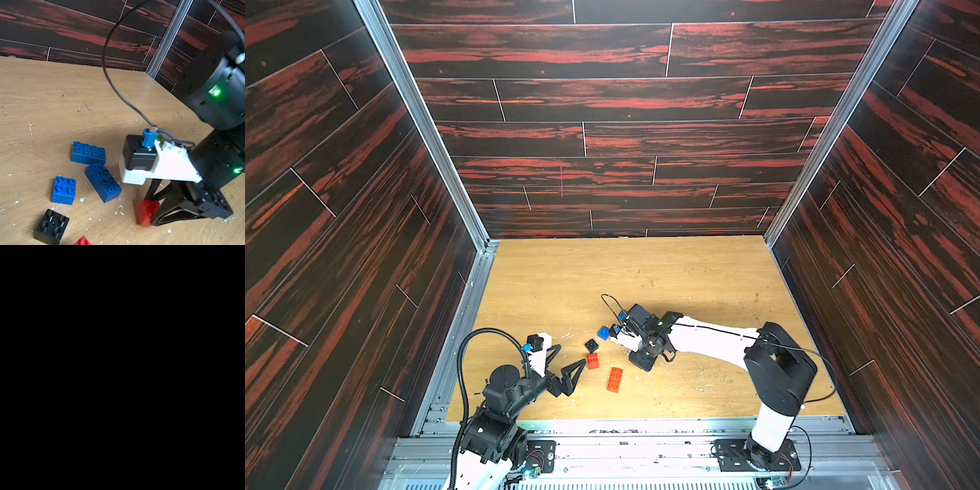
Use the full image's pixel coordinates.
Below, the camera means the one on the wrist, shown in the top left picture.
the blue square at (64,189) width (real) (millimeters):
32
breadth of the black square at (52,227) (millimeters):
32
the black square at (52,227) depth from viewpoint (millimeters):
240
distance camera to the blue square at (64,189) (millimeters):
283
